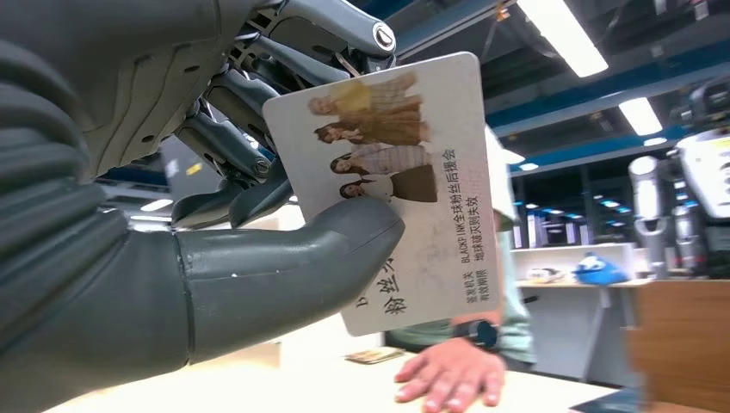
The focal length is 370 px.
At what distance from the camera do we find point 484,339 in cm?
47.7

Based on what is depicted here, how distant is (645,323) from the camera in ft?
0.59

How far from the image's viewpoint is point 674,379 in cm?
17.3

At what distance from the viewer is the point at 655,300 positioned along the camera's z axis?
0.18 meters

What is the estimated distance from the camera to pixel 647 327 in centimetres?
18.0

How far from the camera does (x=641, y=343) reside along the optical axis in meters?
0.18

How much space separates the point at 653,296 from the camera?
0.588 ft

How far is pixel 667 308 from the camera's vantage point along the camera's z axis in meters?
0.17

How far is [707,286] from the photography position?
167 millimetres
